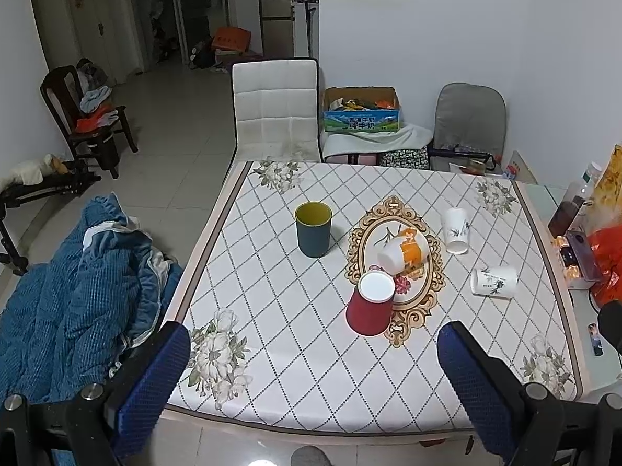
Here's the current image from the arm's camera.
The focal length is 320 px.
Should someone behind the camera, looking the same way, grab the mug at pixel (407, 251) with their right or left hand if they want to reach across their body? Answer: left
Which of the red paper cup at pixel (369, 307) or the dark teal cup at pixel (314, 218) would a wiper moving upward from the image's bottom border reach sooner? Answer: the red paper cup
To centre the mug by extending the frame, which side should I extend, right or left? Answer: right
